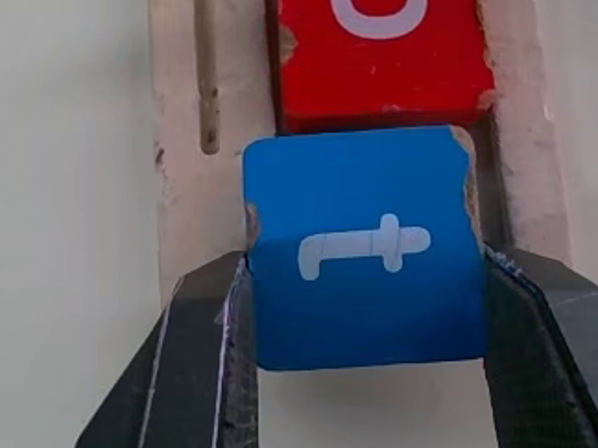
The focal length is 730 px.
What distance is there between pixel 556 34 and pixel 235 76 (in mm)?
50

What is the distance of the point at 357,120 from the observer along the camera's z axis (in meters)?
0.10

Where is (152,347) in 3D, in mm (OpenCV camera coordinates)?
(-14, 12, 72)

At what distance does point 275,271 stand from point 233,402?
0.090ft

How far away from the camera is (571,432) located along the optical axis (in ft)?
0.21

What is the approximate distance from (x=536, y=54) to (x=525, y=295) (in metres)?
0.04

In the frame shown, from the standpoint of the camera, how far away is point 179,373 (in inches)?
2.70

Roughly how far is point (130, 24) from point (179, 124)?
2.1 cm

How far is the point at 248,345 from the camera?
0.09 m

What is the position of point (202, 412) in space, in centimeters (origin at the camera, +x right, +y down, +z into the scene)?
(-0.9, 1.7, 6.5)

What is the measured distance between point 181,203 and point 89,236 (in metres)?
0.02

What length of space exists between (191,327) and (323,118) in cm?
4.2

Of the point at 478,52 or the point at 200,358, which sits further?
the point at 478,52

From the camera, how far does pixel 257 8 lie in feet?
0.37

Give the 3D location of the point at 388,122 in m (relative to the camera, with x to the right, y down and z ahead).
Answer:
(0.013, -0.015, 0.106)

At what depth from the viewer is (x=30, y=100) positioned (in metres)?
0.12

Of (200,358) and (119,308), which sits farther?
(119,308)

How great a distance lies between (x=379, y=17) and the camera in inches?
4.18

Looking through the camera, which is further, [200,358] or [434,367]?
[434,367]

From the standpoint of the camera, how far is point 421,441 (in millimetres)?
100

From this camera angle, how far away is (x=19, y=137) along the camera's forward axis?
115mm
